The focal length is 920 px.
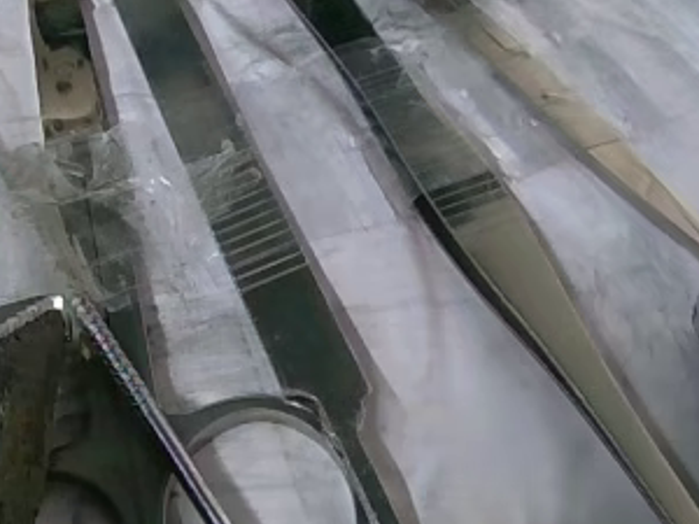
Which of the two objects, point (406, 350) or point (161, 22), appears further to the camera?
point (161, 22)

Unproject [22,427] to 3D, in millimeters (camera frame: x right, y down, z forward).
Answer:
(-32, 16, 87)

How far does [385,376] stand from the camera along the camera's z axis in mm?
107

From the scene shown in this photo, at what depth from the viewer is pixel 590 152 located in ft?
0.417

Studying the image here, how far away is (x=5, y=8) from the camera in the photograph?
0.506 feet

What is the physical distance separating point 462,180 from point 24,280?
0.059m

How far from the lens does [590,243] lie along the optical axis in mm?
118

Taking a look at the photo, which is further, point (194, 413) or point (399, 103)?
point (399, 103)

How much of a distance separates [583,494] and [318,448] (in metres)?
0.029

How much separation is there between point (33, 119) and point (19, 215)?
0.066 ft

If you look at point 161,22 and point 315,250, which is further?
point 161,22

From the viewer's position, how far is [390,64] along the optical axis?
0.141 metres

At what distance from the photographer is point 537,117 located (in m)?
0.133

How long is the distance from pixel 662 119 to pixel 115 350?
8.1 centimetres

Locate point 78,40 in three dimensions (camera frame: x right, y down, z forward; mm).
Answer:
(-44, -36, 147)

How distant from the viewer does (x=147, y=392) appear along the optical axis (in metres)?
0.104

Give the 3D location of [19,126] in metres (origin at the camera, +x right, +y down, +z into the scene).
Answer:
(-0.050, -0.020, 0.135)

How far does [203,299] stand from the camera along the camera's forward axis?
4.47 inches

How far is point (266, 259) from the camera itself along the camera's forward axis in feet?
0.385

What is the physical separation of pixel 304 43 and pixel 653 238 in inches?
2.45

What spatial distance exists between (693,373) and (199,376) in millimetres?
57
